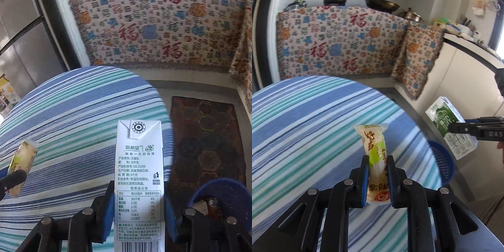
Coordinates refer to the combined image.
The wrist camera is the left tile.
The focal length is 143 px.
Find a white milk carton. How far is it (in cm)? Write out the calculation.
Location: (140, 169)
Edge pixels: (114, 190), (164, 190)
Size in pixels = 164 - 114 = 50 px
Actual size ≈ 4.0 cm
Depth = focal length · actual size / size in pixels = 143 · 4.0 / 50 = 11.4 cm
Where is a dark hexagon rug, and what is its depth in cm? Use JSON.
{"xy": [208, 144], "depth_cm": 69.1}
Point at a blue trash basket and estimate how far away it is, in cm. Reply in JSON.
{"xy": [231, 195], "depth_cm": 40.6}
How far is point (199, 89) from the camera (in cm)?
87.7
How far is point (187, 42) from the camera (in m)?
0.588
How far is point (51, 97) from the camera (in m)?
0.373
